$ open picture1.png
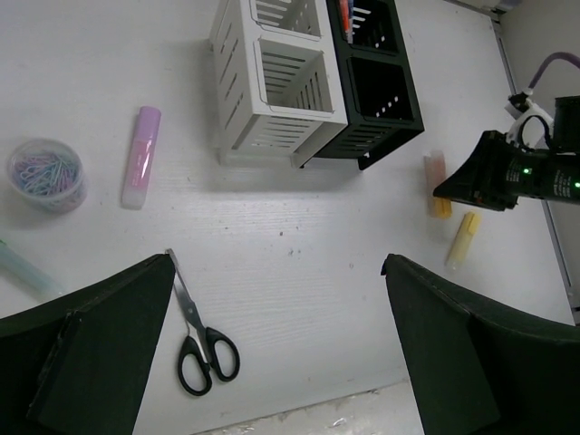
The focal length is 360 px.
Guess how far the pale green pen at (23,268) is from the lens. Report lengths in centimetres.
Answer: Approximately 32.7 cm
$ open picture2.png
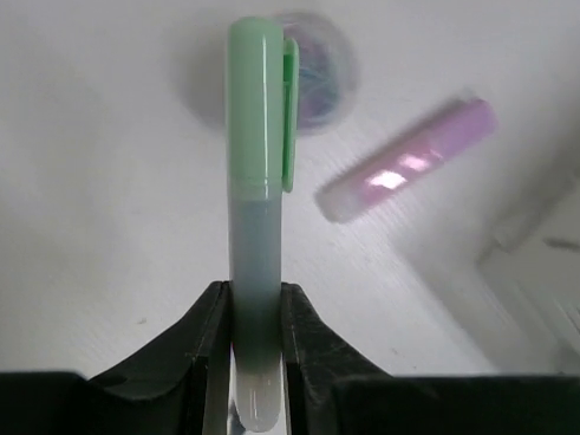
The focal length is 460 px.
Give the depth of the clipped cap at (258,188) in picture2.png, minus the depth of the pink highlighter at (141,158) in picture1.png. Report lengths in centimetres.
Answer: -27.7 cm
